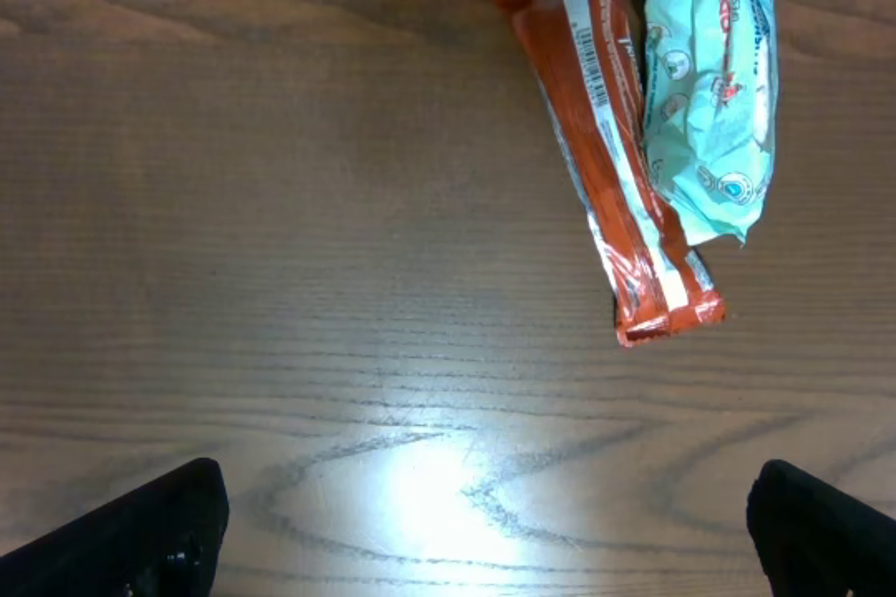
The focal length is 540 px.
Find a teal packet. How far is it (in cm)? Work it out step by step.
Position in the image: (710, 35)
Endpoints: (644, 122), (774, 122)
Size in the image = 774 − 644 = 130 px
True size ≈ 4.8 cm
Depth = focal length × true size / size in the image = 540 × 4.8 / 130 = 19.9 cm
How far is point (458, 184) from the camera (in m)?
0.246
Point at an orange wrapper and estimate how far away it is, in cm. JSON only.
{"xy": [574, 33], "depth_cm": 21.4}
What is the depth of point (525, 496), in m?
0.282
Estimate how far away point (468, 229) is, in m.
0.250
